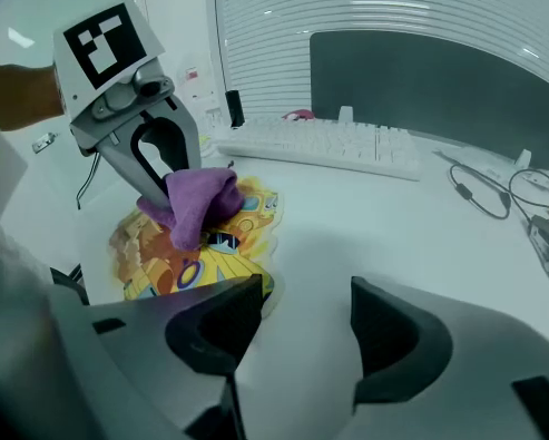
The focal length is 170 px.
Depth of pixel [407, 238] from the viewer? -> approx. 128 millimeters
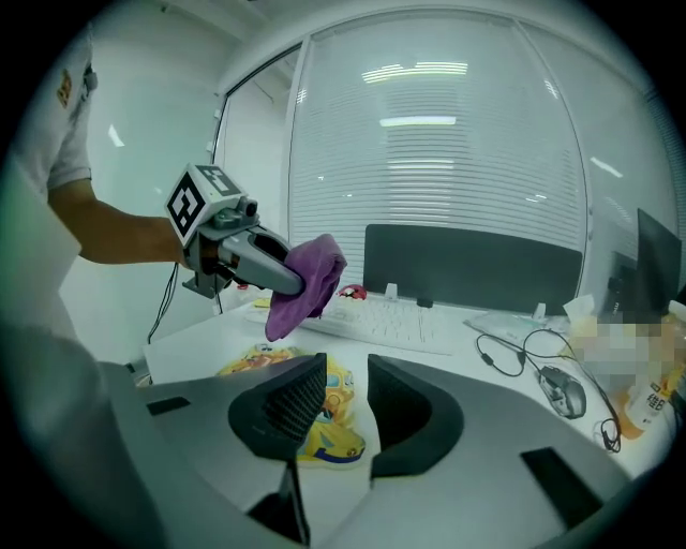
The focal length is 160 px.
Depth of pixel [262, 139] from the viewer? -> approx. 1505 millimeters
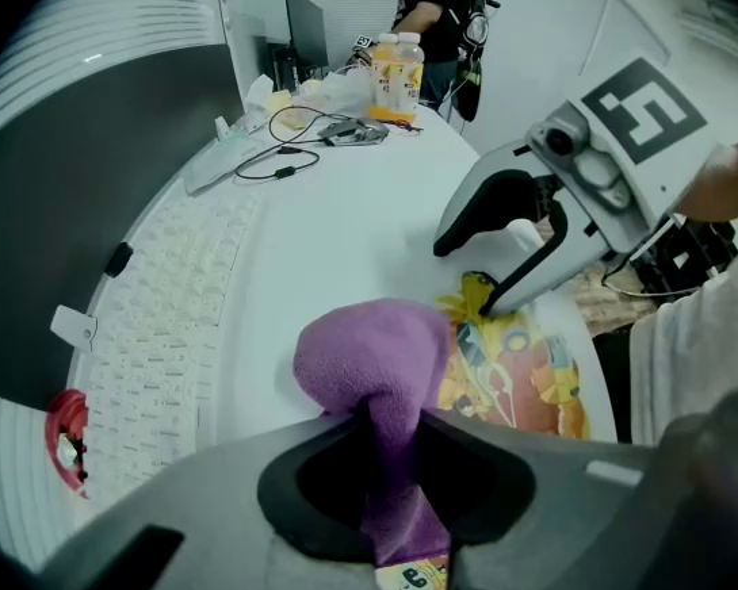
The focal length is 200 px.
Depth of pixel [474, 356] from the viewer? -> approx. 129 millimeters
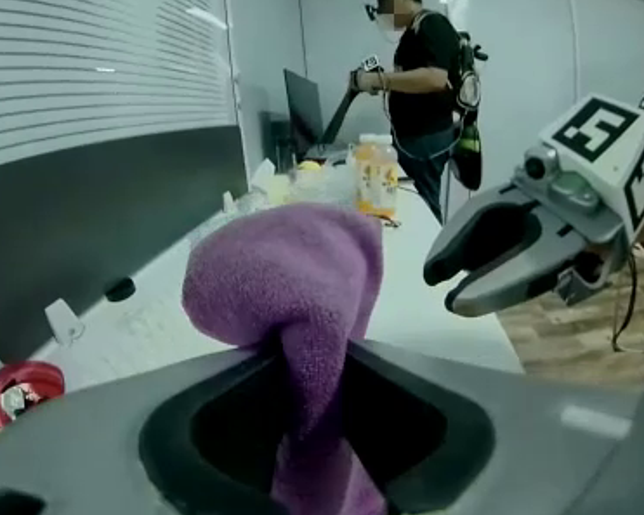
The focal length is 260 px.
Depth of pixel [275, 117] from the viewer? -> approx. 1227 millimeters
